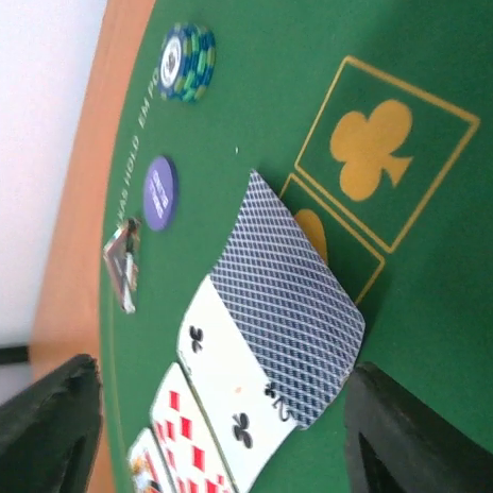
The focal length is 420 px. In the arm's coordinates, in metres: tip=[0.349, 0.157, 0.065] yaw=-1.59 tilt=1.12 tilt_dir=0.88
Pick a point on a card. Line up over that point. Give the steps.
Card: pixel (249, 415)
Going straight down, the gripper lands at: (388, 353)
Error right in the picture ≈ -0.068 m
Error up in the picture ≈ -0.035 m
Picture right, in the arm's axes = (cos(yaw), sin(yaw)) = (cos(-1.59), sin(-1.59)) = (-0.019, -1.000)
Picture up, in the arm's axes = (-sin(yaw), cos(yaw)) = (1.000, -0.019)
Move = error right · picture right + error up · picture up = -0.068 · (-0.019, -1.000) + (-0.035) · (1.000, -0.019) = (-0.034, 0.069) m
New position = tip + move = (0.349, 0.157) + (-0.034, 0.069) = (0.315, 0.226) m
Distance to move = √((-0.034)² + 0.069²) = 0.077 m
Already lined up (within 0.02 m)? 0.077 ≥ 0.02, so no
